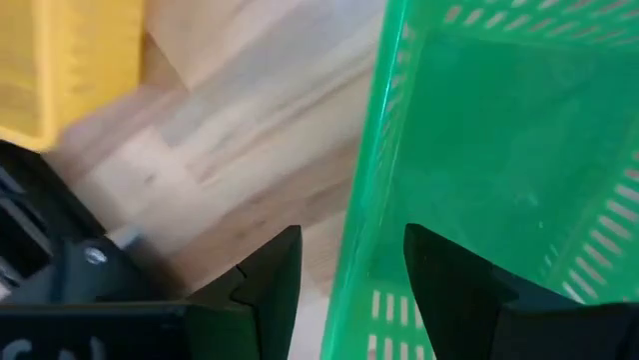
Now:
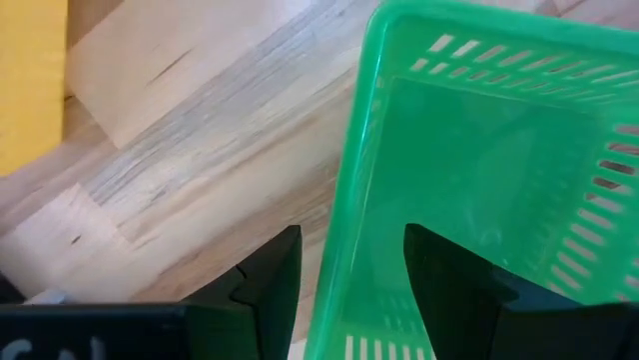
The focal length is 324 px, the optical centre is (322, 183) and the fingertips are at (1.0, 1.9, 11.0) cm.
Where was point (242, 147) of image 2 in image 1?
[308, 91]
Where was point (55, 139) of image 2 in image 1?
[132, 82]
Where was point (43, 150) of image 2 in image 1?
[121, 93]
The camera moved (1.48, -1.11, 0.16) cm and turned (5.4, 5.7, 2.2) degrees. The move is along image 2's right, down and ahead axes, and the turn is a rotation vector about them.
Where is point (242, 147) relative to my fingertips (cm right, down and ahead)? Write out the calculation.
Match in image 1: (308, 91)
Lens distortion: small
With the camera's turn undone = (308, 91) rotated by (-5.4, -5.7, -2.2) degrees = (273, 124)
Shift in x = 273 − 242 = 31 px
Pixels from centre = 273 − 322 = -49 px
Depth = (focal length × move right − pixels from centre × move ahead) ÷ shift = (324 × 1.48 − (-49) × 0.16) ÷ 31 = (479.52 − (-7.84)) ÷ 31 = 487.36 ÷ 31 = 15.7 cm
Right of the camera = (x − centre x) × depth ÷ focal length = (242 − 322) × 15.7 ÷ 324 = -3.9 cm
Down from the camera = (y − centre y) × depth ÷ focal length = (147 − 183) × 15.7 ÷ 324 = -1.7 cm
From the fingertips = (right, down, depth) − fingertips = (-3.9, -1.7, 15.7) − (1.0, 1.9, 11.0) = (-4.9, -3.6, 4.7) cm
Between the fingers? no
